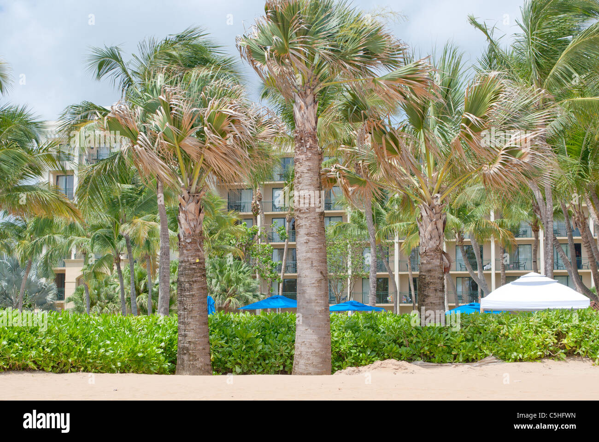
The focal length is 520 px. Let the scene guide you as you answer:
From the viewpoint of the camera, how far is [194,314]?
33.4 ft

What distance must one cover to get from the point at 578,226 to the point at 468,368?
13828 millimetres

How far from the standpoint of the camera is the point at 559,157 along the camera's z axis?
15336mm

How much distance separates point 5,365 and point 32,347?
0.50 meters

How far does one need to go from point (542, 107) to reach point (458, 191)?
4057mm

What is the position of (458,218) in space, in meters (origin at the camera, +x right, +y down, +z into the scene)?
(9.22, -0.17, 29.98)

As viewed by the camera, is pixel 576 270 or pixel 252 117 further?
pixel 576 270

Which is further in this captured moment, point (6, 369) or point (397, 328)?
point (397, 328)

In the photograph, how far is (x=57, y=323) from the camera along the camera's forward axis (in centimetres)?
973

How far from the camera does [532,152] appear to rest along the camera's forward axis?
997 cm

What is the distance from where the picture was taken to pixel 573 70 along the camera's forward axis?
557 inches

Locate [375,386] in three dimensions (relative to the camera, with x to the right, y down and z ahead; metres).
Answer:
(1.08, 2.36, 7.38)

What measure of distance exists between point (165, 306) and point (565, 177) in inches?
482

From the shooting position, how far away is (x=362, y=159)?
40.7 ft

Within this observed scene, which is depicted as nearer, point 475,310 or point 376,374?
point 376,374

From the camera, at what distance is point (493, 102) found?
10.0 meters

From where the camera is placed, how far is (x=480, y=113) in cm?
1018

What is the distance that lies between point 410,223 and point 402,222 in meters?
0.59

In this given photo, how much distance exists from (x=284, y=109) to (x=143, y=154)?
247 inches

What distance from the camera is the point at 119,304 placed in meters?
35.3

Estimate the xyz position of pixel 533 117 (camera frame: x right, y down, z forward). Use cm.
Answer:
(476, -211, 1054)

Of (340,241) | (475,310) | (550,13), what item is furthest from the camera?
(340,241)

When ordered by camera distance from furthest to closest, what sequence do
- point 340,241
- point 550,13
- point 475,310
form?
1. point 340,241
2. point 475,310
3. point 550,13
